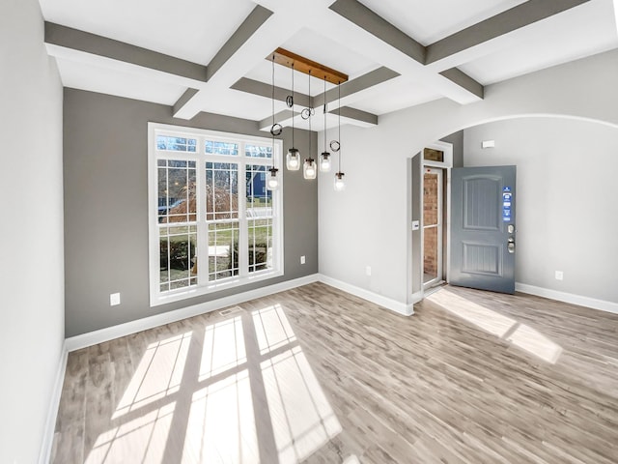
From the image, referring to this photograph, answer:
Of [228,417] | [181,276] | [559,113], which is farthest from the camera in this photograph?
[181,276]

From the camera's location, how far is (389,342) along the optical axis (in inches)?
127

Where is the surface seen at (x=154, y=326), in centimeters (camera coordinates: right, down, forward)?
(-191, 116, 362)

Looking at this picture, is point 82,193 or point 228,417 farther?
point 82,193

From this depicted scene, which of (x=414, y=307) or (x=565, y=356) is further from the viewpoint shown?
(x=414, y=307)

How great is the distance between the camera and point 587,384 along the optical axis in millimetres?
2469

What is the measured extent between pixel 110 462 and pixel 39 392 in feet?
1.97

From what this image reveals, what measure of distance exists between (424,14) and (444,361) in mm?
2872

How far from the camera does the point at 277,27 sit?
1.76 metres

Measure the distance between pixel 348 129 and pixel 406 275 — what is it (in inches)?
95.5

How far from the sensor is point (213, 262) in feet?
13.9

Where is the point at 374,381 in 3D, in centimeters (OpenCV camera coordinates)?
(57, 129, 254)

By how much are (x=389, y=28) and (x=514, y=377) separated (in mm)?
2984

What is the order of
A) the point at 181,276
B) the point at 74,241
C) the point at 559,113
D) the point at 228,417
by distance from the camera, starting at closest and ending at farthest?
the point at 228,417 < the point at 559,113 < the point at 74,241 < the point at 181,276

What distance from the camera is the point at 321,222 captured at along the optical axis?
533cm

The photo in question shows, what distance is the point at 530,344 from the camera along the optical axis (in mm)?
3127

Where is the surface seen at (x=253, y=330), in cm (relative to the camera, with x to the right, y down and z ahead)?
(-67, 118, 352)

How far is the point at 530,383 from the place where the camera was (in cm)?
249

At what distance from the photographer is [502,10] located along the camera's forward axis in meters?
1.83

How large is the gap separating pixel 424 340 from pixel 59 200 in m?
3.93

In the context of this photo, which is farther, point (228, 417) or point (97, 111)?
point (97, 111)

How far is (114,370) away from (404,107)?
433 cm

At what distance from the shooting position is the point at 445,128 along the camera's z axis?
3.41 metres
